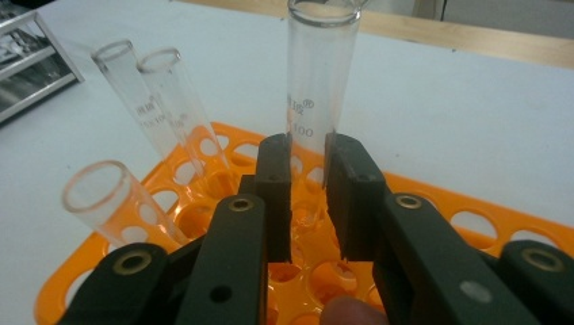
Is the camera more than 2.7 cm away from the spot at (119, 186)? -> Yes.
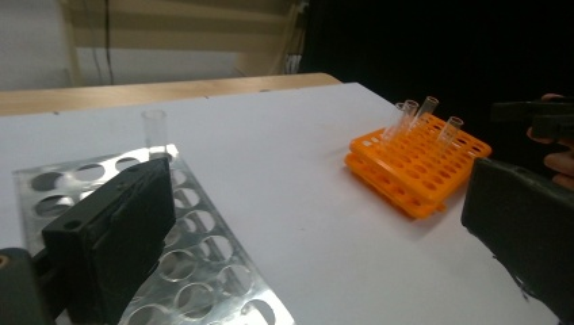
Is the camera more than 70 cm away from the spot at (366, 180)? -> No.
